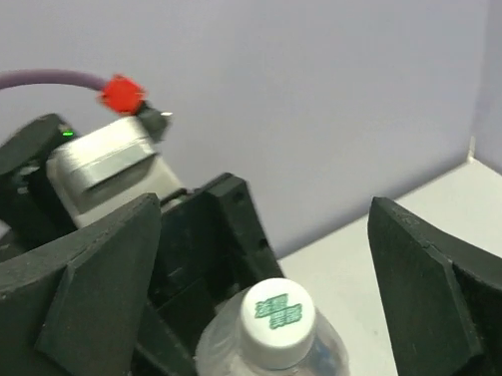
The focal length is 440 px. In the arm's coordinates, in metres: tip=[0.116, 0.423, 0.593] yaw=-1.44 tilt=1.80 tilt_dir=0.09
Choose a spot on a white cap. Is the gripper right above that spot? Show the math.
White cap: at (278, 306)
Spot straight below the gripper: (282, 281)
Error right in the image ≈ -0.001 m
Error up in the image ≈ -0.010 m
Image right, in the arm's axes = (cos(yaw), sin(yaw)) = (cos(-1.44), sin(-1.44)) = (0.130, -0.991)
Image up, in the arm's axes = (-sin(yaw), cos(yaw)) = (0.991, 0.130)
Move = error right × image right + error up × image up = -0.001 × (0.130, -0.991) + (-0.010) × (0.991, 0.130) = (-0.010, 0.000) m
New position = tip + move = (0.116, 0.423) + (-0.010, 0.000) = (0.106, 0.423) m
Length of the move = √((-0.010)² + 0.000²) = 0.010 m
Lined up (within 0.02 m)? 0.010 < 0.02, so yes
